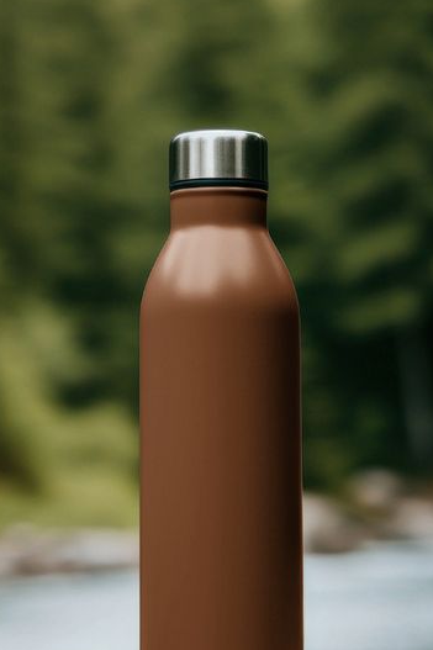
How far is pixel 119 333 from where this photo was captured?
21.8 metres

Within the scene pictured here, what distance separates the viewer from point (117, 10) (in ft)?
78.9

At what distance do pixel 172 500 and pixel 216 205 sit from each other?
57 centimetres

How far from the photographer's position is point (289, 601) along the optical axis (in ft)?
7.85

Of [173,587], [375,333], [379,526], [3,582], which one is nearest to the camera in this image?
[173,587]

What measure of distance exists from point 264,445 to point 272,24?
2174 cm

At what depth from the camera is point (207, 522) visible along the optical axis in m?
2.36

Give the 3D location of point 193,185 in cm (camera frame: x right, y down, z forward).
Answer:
(-5, -27, 244)

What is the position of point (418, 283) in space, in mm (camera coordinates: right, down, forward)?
(3534, -733, 21937)

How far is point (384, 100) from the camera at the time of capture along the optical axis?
2165 centimetres

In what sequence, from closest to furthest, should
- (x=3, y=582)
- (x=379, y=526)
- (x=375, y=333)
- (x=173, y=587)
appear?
(x=173, y=587)
(x=3, y=582)
(x=379, y=526)
(x=375, y=333)

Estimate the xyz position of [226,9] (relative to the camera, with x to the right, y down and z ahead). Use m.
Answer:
(0.18, -5.84, 23.20)

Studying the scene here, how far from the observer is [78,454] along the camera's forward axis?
1853 centimetres

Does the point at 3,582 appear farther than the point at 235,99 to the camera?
No

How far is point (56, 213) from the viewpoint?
2283 centimetres

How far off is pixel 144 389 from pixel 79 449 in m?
16.4

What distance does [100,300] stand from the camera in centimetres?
2258

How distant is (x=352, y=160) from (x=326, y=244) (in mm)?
1552

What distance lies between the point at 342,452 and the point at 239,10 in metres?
8.37

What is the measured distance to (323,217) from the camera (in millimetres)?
22173

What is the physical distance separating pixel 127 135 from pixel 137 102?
2.30 ft

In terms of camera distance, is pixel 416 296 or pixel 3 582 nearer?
pixel 3 582

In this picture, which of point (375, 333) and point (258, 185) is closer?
point (258, 185)
